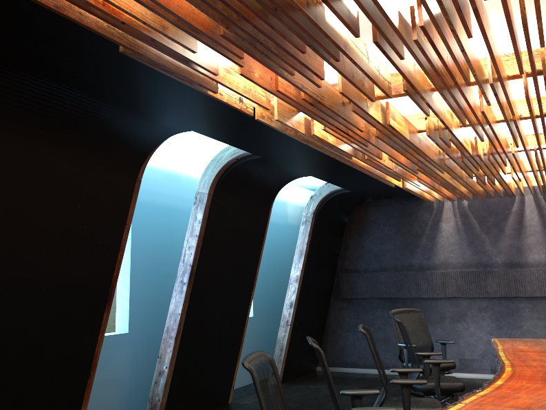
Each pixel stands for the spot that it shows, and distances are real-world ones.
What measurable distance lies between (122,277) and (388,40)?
5.38 meters

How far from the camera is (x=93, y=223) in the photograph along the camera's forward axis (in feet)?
18.1

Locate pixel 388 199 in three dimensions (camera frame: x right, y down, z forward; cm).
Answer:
(214, -11, 1128)

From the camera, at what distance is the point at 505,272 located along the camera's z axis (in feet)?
33.8

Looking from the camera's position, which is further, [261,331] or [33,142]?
[261,331]

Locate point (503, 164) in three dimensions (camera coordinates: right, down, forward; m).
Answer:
(2.72, -0.49, 7.16)

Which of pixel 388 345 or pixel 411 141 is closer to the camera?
pixel 411 141

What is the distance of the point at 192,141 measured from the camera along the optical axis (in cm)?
840

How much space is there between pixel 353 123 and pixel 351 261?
21.8ft

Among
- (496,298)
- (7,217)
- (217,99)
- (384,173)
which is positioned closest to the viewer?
(217,99)

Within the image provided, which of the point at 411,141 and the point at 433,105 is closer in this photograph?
the point at 433,105

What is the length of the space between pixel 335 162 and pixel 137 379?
142 inches

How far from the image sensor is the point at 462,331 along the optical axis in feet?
34.6

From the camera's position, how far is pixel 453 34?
322cm

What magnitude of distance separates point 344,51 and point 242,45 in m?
0.60

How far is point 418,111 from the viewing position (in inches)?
282

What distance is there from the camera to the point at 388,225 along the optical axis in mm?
11240

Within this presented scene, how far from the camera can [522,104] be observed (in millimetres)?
5735

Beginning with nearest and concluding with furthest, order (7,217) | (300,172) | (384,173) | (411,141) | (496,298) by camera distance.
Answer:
(7,217) → (411,141) → (384,173) → (300,172) → (496,298)

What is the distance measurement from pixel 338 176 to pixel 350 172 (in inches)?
13.2

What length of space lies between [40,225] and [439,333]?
7.71 m

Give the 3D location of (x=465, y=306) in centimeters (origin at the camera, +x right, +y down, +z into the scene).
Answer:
(325, 170, 1055)

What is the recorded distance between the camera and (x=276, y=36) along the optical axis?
3239 mm
